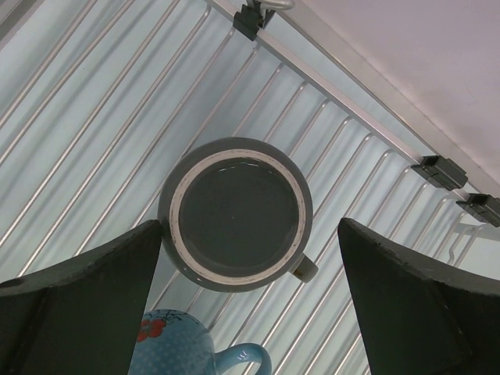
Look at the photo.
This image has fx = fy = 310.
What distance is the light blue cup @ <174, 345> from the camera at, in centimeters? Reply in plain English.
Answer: Along the camera's viewing axis, the light blue cup @ <174, 345> is 20.0 cm out.
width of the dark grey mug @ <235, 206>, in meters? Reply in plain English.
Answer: A gripper closing on the dark grey mug @ <235, 206> needs an opening of about 0.081 m.
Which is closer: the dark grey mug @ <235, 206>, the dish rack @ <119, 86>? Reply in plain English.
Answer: Between the dark grey mug @ <235, 206> and the dish rack @ <119, 86>, the one more in the foreground is the dark grey mug.
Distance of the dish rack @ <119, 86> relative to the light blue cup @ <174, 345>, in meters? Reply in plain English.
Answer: A straight line from the light blue cup @ <174, 345> to the dish rack @ <119, 86> would be 0.214 m long.
